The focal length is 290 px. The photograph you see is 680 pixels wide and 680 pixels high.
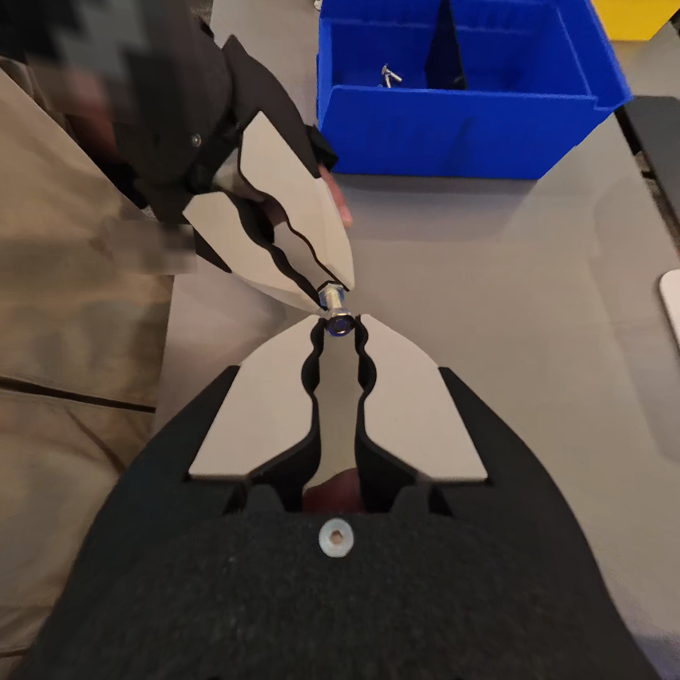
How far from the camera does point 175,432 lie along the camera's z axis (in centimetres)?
7.2

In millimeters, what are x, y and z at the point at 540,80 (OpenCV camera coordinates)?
(259, -334, 367)

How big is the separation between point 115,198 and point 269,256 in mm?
243

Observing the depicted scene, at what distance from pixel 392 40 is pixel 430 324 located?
389 mm

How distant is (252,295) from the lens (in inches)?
11.74

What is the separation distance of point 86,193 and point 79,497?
266 mm

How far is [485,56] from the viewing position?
39.4 cm

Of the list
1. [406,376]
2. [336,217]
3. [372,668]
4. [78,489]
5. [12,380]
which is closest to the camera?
[372,668]

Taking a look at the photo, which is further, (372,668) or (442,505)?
(442,505)

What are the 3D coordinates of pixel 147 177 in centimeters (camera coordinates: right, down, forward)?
(-10.1, -8.5, 15.0)

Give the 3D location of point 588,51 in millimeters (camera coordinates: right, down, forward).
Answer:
(267, -310, 307)

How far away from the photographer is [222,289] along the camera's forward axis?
298mm

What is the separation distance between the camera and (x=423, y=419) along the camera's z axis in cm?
7.6

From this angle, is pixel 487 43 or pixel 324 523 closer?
pixel 324 523

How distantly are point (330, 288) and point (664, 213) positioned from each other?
49.2cm

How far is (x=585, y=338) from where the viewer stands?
0.303 m

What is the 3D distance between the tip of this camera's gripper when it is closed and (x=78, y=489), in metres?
0.280

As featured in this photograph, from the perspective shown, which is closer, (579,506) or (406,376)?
(406,376)

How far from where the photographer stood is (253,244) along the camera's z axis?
0.151 m

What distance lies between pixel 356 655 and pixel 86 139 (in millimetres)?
413

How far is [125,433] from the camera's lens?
0.292 meters

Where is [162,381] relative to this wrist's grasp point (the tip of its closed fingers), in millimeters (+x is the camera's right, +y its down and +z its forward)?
(-165, 48, 123)

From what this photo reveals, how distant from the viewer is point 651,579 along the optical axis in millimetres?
238

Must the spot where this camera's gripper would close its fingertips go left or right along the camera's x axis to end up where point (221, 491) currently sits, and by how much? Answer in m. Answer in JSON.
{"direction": "left", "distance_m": 0.024}

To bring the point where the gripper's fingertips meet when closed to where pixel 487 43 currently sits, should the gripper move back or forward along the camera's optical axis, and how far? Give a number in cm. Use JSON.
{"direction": "forward", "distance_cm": 23.8}

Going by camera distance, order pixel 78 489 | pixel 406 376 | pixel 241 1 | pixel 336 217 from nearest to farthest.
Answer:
pixel 406 376, pixel 336 217, pixel 78 489, pixel 241 1

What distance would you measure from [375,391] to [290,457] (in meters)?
0.031
